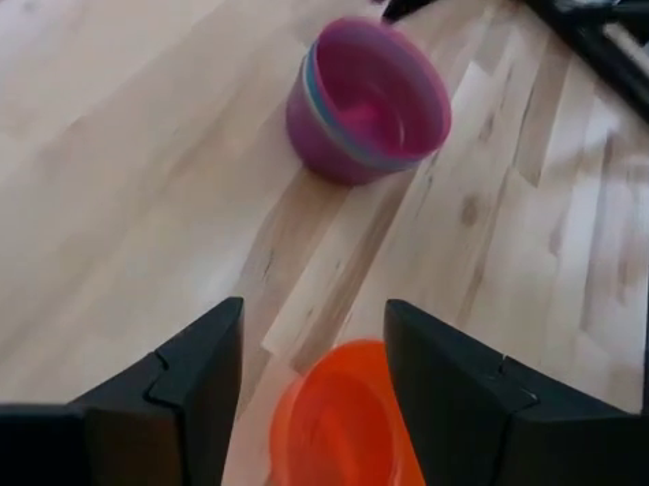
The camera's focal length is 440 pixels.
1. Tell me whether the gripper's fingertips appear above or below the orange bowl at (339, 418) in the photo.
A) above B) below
A
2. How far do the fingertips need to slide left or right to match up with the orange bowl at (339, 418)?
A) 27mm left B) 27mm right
B
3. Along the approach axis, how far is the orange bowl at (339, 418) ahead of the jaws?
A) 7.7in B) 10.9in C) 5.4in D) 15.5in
C
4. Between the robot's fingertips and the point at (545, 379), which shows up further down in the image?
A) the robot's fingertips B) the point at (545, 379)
B
